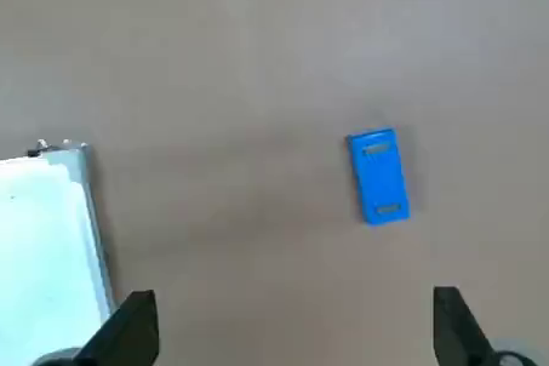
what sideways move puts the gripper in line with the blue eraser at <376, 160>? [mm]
67 millimeters right
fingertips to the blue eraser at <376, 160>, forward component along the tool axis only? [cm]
About 39.3 centimeters
